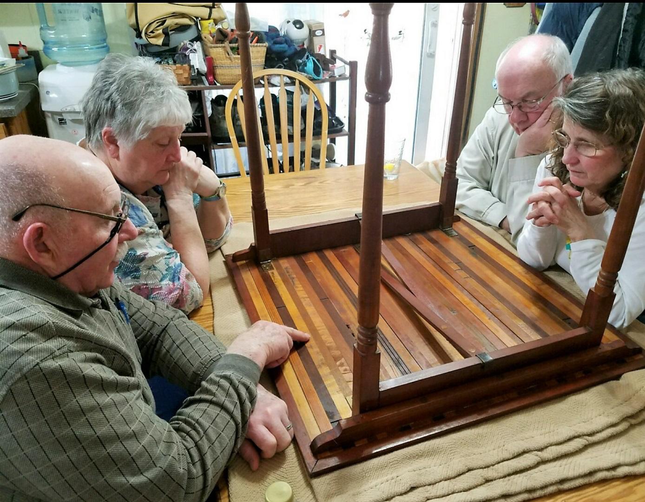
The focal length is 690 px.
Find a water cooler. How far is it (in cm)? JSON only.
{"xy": [72, 64], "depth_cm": 234.2}
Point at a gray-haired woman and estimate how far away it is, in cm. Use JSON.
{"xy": [156, 179], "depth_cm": 131.8}
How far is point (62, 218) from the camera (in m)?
0.996
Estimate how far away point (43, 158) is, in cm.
98.3
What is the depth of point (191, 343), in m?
1.186
